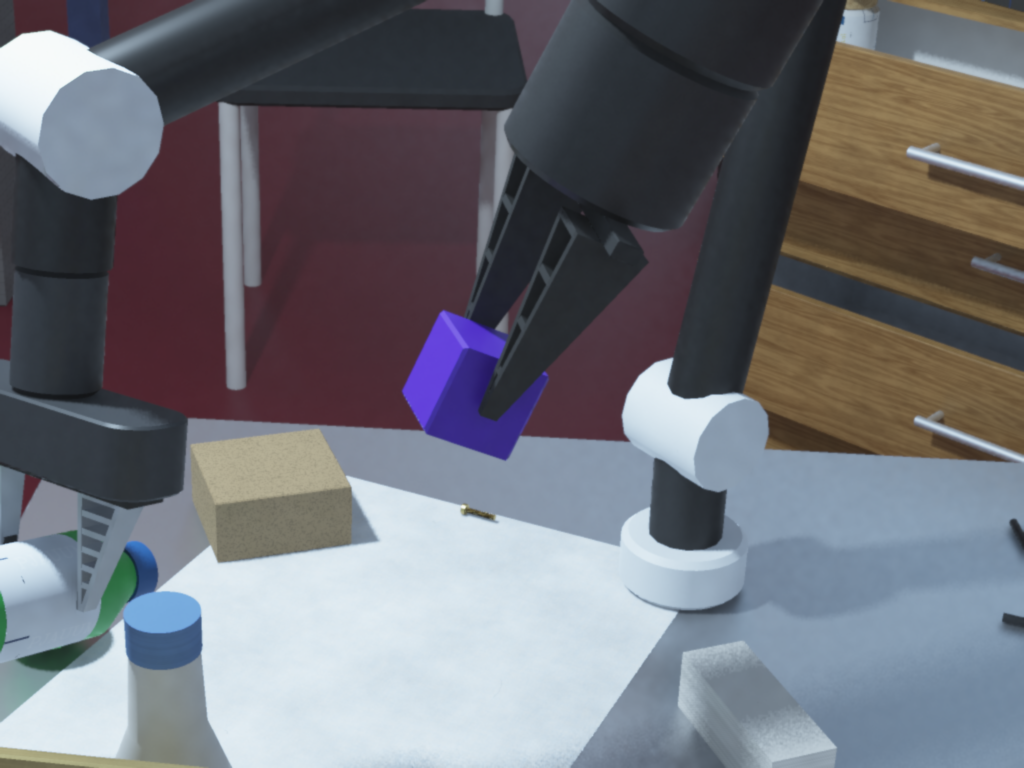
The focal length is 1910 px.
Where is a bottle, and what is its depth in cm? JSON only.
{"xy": [53, 593], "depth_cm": 89.7}
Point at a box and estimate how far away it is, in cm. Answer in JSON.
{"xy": [270, 495], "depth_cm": 120.8}
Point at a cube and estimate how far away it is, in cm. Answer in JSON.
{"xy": [463, 386], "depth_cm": 63.6}
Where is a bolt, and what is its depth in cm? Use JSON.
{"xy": [476, 512], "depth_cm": 127.7}
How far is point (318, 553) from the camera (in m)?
1.23
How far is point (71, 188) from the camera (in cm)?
85.6
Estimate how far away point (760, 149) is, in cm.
109.4
